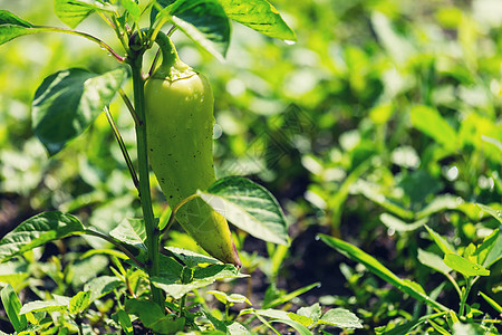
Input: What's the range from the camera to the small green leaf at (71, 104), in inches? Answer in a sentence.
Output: The z-distance from the camera to the small green leaf at (71, 104) is 17.5 inches.
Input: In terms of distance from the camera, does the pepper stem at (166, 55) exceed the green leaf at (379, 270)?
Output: No.
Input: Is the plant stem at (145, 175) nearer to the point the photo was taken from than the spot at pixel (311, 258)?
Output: Yes.
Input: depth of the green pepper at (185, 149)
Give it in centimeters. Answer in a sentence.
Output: Looking through the camera, the green pepper at (185, 149) is about 51.7 centimeters away.
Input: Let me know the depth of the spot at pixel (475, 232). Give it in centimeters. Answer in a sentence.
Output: The depth of the spot at pixel (475, 232) is 65.7 centimeters.
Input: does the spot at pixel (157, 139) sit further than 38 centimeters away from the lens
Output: Yes.
